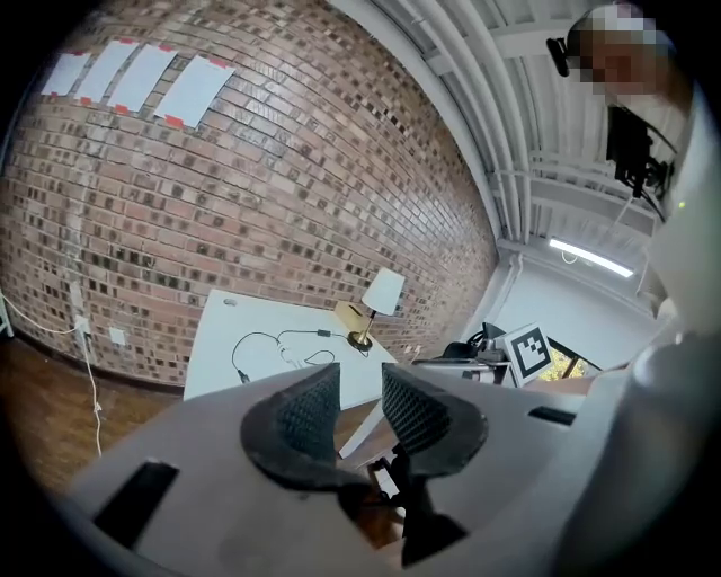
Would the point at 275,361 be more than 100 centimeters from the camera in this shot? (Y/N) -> N
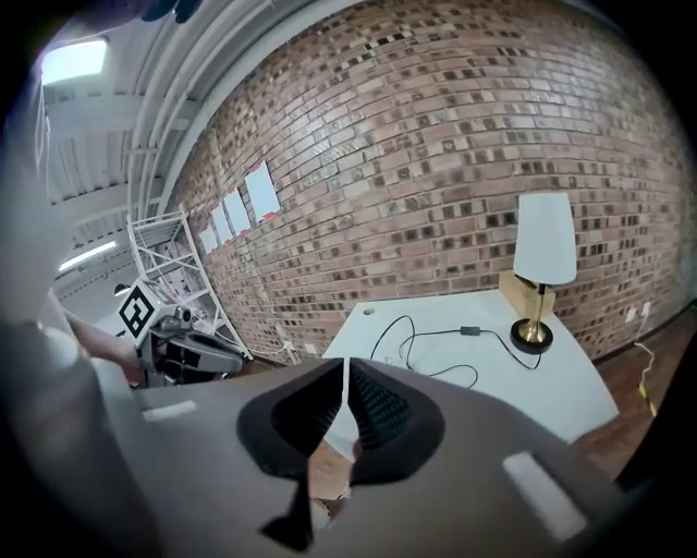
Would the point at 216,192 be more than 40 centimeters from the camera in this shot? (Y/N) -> Y
